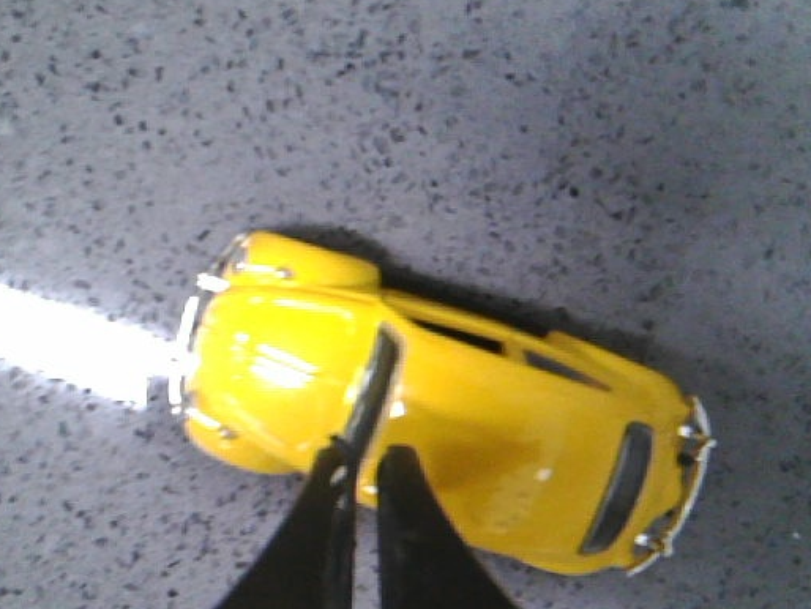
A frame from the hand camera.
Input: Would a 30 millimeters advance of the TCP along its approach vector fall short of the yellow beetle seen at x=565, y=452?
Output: No
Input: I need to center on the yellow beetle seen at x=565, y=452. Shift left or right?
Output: right
